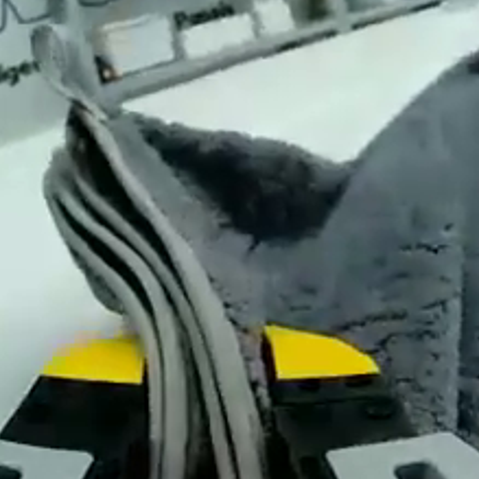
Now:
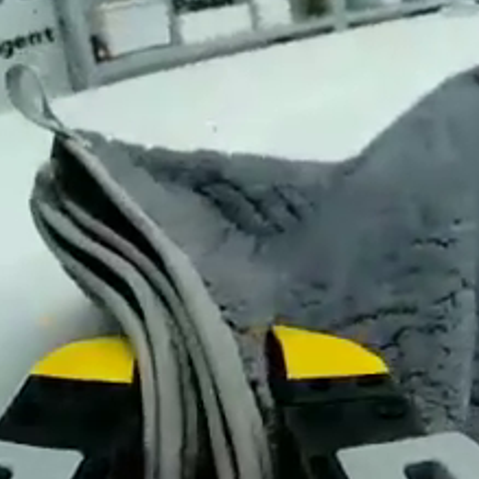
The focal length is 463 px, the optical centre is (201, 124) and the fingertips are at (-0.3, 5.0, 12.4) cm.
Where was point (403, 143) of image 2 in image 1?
[398, 144]
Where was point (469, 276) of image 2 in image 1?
[455, 283]
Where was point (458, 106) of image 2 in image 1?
[452, 101]
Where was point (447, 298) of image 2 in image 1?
[436, 304]
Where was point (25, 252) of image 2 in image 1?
[37, 277]
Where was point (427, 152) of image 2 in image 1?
[421, 151]
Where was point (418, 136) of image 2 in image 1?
[412, 137]
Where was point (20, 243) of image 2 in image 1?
[32, 268]
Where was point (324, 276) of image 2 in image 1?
[314, 281]
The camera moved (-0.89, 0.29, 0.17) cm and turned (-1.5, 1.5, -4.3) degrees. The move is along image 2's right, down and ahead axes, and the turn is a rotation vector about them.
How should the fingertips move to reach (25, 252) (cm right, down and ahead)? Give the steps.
Match in image 1: (37, 277)
Lens distortion: too large to triangulate
Estimated depth ≈ 29.0 cm
Right of the camera ≈ -12.0 cm
Down from the camera ≈ 8.7 cm
From the fingertips = (right, down, depth) - fingertips = (-12.0, 8.7, 29.0) - (-0.3, 5.0, 12.4) = (-11.7, 3.7, 16.6) cm
Would the fingertips close on that exact spot? no
